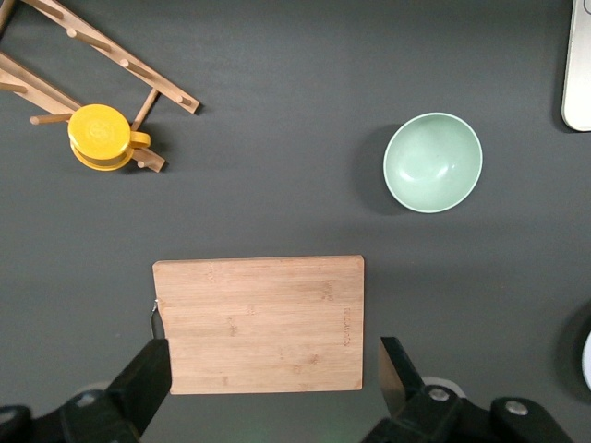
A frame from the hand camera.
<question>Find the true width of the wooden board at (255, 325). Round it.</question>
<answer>0.32 metres</answer>
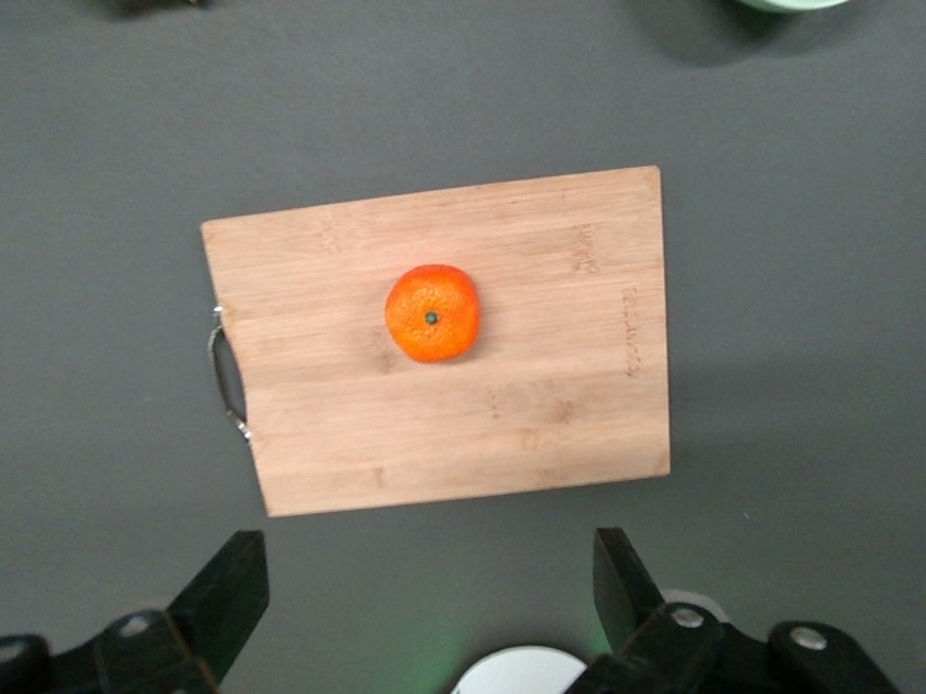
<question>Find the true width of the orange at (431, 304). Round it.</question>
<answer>0.06 metres</answer>
